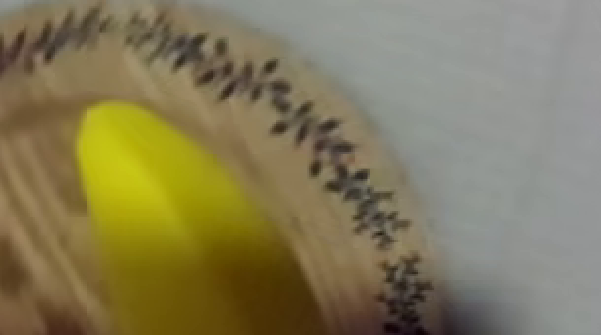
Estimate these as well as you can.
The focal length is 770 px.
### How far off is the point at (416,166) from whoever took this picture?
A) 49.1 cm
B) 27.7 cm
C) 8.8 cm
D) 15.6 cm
B

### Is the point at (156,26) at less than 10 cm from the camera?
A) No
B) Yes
A

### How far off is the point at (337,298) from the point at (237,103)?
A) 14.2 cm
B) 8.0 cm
B

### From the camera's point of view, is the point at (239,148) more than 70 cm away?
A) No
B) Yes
A

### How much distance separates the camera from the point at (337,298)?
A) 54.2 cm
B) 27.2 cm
B

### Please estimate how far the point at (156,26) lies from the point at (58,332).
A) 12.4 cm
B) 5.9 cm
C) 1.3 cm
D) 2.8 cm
A

